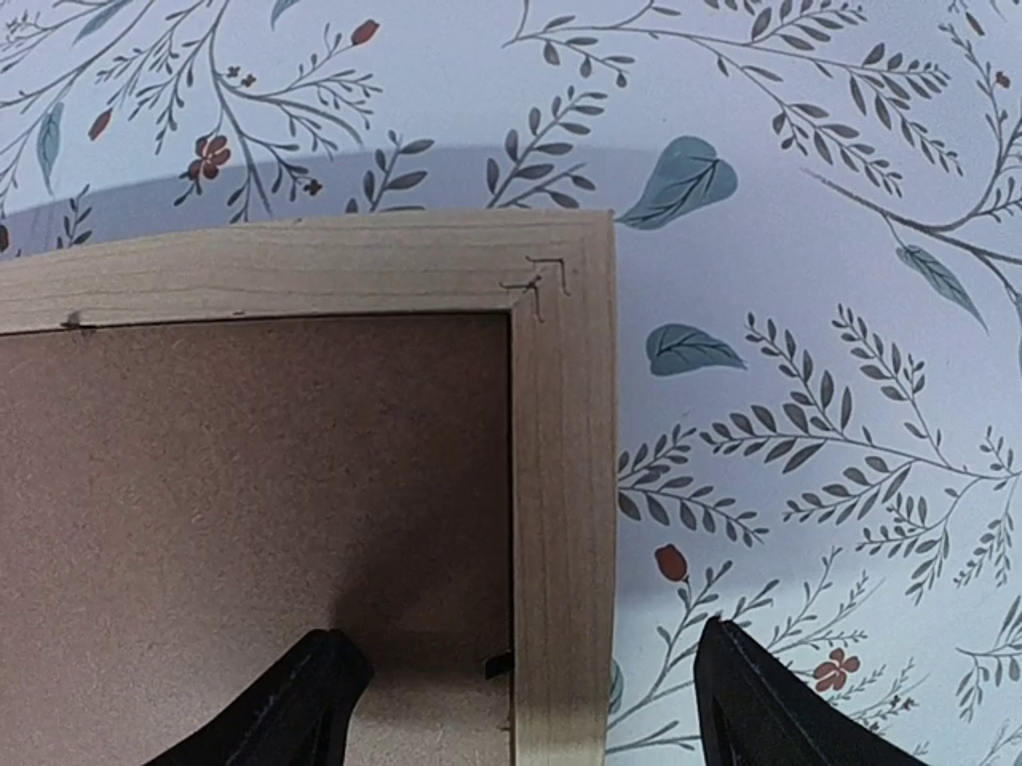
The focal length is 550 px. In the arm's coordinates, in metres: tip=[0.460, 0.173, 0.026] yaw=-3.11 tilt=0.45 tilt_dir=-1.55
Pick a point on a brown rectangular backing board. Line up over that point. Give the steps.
Brown rectangular backing board: at (229, 487)
Spot straight below the gripper: (521, 658)
Offset right in the image ≈ -0.055 m
Offset up in the image ≈ 0.034 m
Image right, in the arm's axes = (cos(yaw), sin(yaw)) = (cos(-3.11), sin(-3.11)) = (-1.000, -0.032)
Image up, in the arm's axes = (-sin(yaw), cos(yaw)) = (0.032, -1.000)
Move = offset right * image right + offset up * image up = -0.055 * (-1.000, -0.032) + 0.034 * (0.032, -1.000) = (0.056, -0.032) m
Target = tip + move = (0.460, 0.173) + (0.056, -0.032) = (0.516, 0.141) m
Length of the move = sqrt(0.056^2 + (-0.032)^2) = 0.064 m
Lined up before moving (within 0.02 m)? 0.064 >= 0.02, so no
